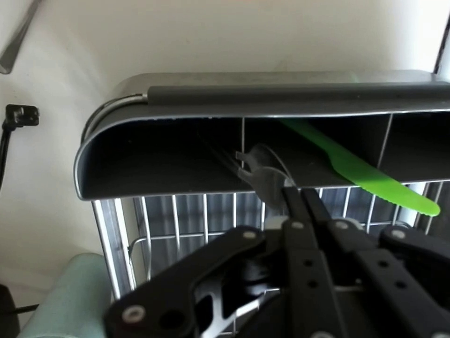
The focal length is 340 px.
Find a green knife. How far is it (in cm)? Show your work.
Pixel: (367, 178)
Edge pixels: (281, 122), (430, 216)
Size in the image = sqrt((430 - 281)^2 + (216 - 122)^2) = 176 px
Physical size ≈ 12.5 cm
Depth = focal length * physical size / size in the image = 340 * 12.5 / 176 = 24.1 cm
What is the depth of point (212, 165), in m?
0.24
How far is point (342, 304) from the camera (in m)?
0.09
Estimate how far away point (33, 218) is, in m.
0.39
